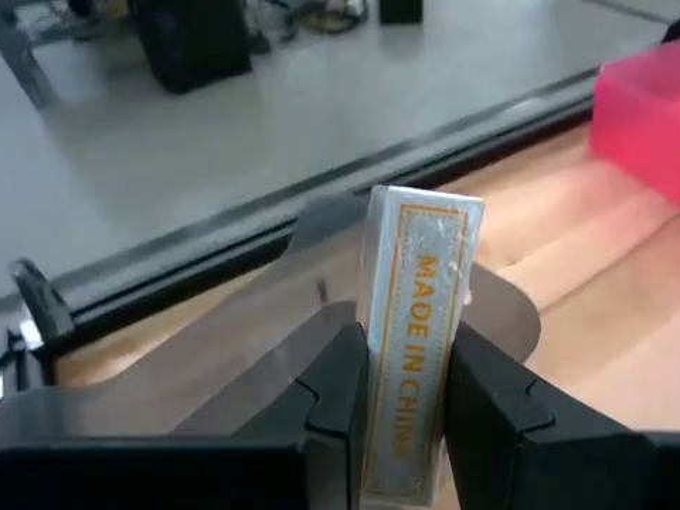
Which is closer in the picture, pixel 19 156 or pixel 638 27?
pixel 19 156

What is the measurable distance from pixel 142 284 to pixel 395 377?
0.865 ft

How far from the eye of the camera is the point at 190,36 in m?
2.229

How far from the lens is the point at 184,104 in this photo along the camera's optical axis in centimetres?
231.5

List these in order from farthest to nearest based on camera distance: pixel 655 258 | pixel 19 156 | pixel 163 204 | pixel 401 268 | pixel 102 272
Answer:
pixel 19 156 → pixel 163 204 → pixel 102 272 → pixel 655 258 → pixel 401 268

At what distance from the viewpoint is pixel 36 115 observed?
2325 millimetres

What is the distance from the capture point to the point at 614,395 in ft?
0.789

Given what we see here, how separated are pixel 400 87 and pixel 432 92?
172mm

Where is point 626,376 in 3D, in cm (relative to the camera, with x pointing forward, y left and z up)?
(24.8, -16.1, -6.8)

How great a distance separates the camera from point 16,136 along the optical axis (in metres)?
2.198

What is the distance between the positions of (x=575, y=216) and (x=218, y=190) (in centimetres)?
162.0

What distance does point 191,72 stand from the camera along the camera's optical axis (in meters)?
2.335

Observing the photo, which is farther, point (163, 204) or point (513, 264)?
point (163, 204)

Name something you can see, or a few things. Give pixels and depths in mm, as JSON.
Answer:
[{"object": "small picture card pack", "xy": [411, 319], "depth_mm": 87}]

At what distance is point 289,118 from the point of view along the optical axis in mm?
2158

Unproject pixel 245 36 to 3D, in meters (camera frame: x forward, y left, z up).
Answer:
(2.362, 0.478, 1.114)

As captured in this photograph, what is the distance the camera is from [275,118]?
7.107ft

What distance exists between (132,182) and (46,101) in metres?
1.006
